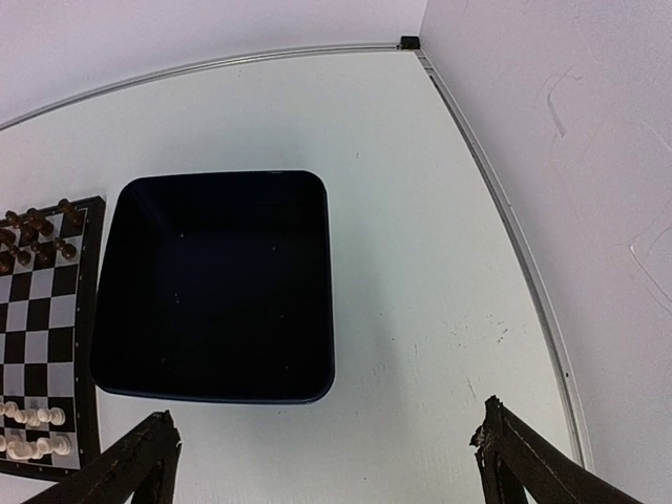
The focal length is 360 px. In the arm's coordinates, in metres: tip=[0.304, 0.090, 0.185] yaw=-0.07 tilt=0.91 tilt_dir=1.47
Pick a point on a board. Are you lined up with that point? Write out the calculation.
Board: at (47, 298)
Going straight down, the gripper lands at: (318, 422)
Offset right in the image ~ -0.265 m
Offset up in the image ~ 0.090 m
Image right, in the arm's axes = (cos(yaw), sin(yaw)) = (cos(-0.07), sin(-0.07)) = (0.998, -0.070)
Image up, in the arm's axes = (-sin(yaw), cos(yaw)) = (0.070, 0.998)
Move = offset right * image right + offset up * image up = -0.265 * (0.998, -0.070) + 0.090 * (0.070, 0.998) = (-0.258, 0.108) m
Goal = tip + move = (0.304, 0.090) + (-0.258, 0.108) = (0.046, 0.198) m
Distance to move = sqrt((-0.258)**2 + 0.108**2) = 0.280 m
Lined up (within 0.02 m)? 0.280 >= 0.02, so no
